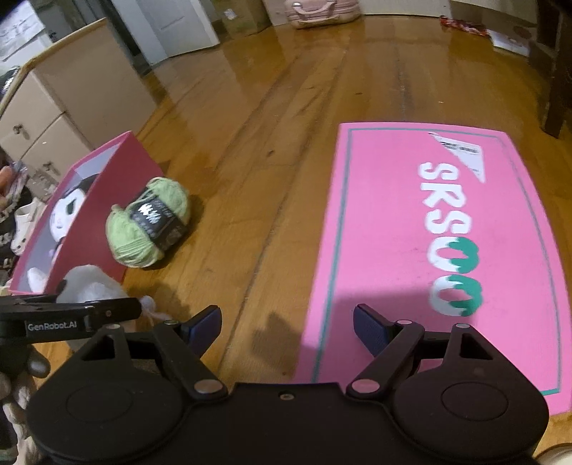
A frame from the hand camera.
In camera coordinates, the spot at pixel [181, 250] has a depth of 310 mm.
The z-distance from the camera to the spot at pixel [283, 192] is 308 mm.
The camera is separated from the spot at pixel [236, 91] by 544 mm.
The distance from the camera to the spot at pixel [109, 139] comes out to 516 mm.
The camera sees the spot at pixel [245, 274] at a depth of 263 mm.
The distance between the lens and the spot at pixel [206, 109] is 536 mm.
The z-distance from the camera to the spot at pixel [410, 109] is 334 mm.
